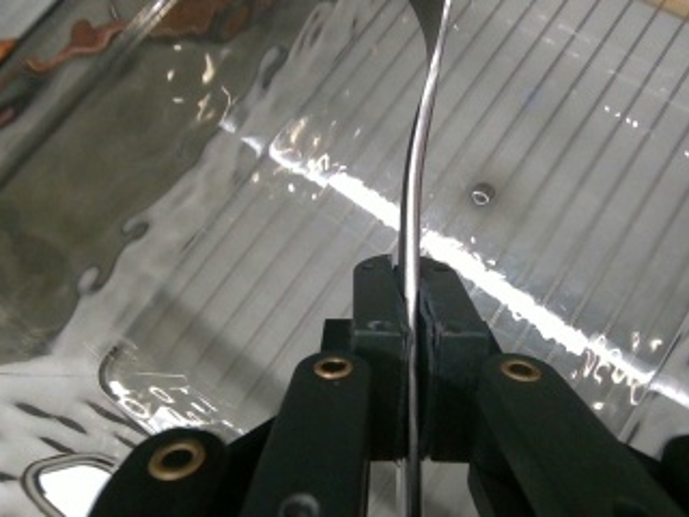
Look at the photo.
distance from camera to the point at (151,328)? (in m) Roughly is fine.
0.16 m

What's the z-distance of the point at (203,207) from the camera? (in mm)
170 mm

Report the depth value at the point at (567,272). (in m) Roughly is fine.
0.15 m

